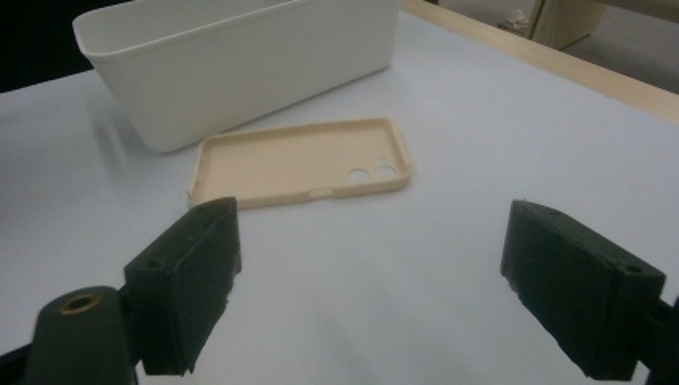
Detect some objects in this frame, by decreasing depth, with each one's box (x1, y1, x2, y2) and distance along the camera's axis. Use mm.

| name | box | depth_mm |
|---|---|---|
| beige phone case | [189, 119, 410, 209] | 286 |
| white plastic bin | [74, 0, 400, 152] | 261 |

